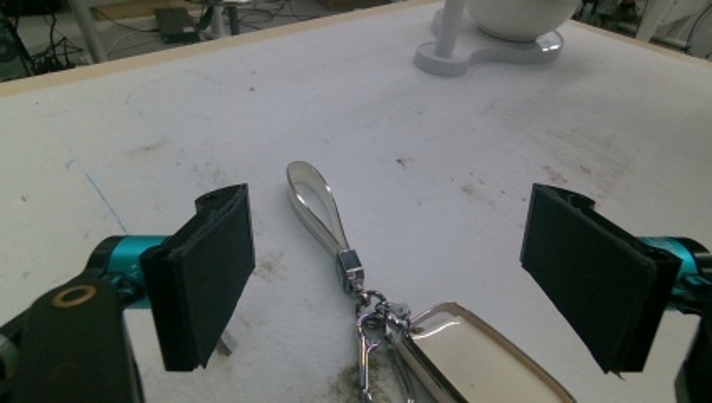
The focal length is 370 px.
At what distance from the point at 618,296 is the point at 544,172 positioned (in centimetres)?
22.5

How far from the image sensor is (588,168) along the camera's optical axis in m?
0.28

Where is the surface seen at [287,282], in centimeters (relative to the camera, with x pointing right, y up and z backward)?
(-3.5, -4.1, -18.5)

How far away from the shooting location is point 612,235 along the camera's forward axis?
75 millimetres

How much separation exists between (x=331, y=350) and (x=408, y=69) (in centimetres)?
31.1

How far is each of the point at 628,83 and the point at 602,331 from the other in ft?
1.50

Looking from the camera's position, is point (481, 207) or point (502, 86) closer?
point (481, 207)

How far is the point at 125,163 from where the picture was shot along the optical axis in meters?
0.24

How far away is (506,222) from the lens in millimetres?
230

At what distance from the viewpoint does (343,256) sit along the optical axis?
18.1 centimetres

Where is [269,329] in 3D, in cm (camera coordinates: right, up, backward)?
(-4.0, -5.8, -16.6)

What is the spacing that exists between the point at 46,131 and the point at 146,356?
0.671 feet

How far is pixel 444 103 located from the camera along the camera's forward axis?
33.8 cm

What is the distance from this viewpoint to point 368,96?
0.34 metres

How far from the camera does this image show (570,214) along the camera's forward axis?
8.6 cm

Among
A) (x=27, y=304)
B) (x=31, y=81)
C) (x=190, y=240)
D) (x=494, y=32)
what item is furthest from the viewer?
(x=494, y=32)

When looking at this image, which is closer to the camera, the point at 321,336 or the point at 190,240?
the point at 190,240

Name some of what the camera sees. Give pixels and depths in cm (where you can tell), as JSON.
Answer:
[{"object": "white bowl", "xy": [519, 15], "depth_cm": 40.2}, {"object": "keyring clip", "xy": [353, 271]}]
